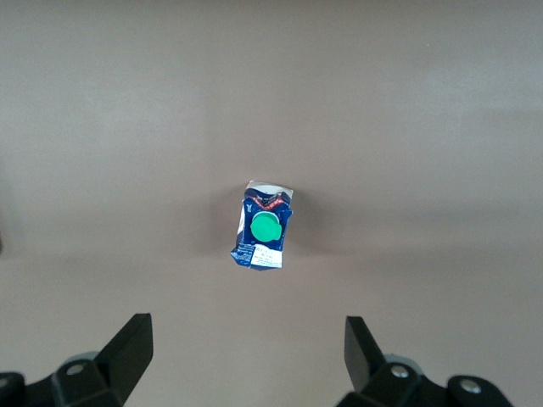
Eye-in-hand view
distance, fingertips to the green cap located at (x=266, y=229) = 21 cm
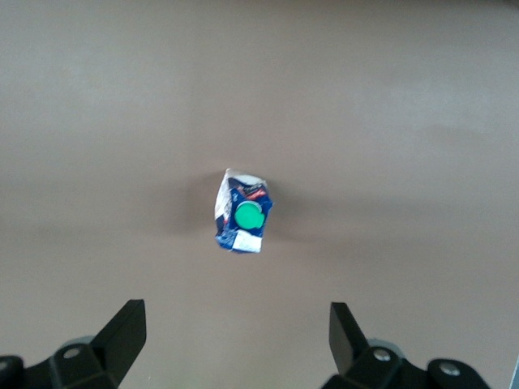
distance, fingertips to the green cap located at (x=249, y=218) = 23 cm
